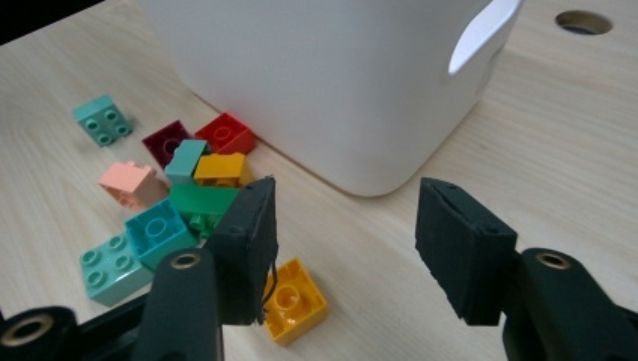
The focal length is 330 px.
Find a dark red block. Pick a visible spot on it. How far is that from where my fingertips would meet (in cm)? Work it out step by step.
Where the fingertips would meet: at (344, 199), depth ≈ 11.2 cm
Dark red block: at (229, 136), depth ≈ 24.8 cm
Forward = object depth − fingertip depth = 24.8 − 11.2 = 13.6 cm
Right of the fingertips ≈ -7.6 cm
Down from the fingertips ≈ -4.0 cm
Total distance = √(forward² + right² + down²) = √(13.6² + (-7.6)² + (-4.0)²) = 16.1 cm
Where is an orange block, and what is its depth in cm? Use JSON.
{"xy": [130, 182], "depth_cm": 21.6}
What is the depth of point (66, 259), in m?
0.220
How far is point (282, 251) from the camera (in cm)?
20.9
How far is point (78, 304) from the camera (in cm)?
20.0
